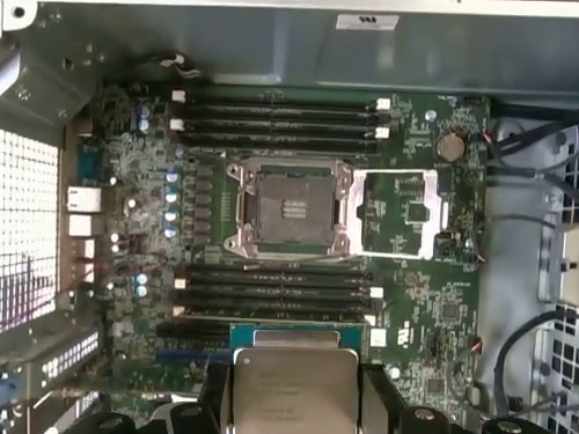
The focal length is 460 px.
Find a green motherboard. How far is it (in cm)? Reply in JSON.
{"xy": [288, 206], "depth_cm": 34.3}
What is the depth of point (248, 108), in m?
0.34
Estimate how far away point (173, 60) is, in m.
0.29
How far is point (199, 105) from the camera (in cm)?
33.7
